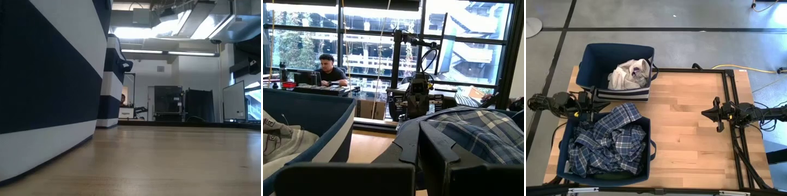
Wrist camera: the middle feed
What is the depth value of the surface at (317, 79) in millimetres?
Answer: 2559
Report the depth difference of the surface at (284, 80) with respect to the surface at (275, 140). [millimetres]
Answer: 2373
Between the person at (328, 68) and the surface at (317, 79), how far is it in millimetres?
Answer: 462
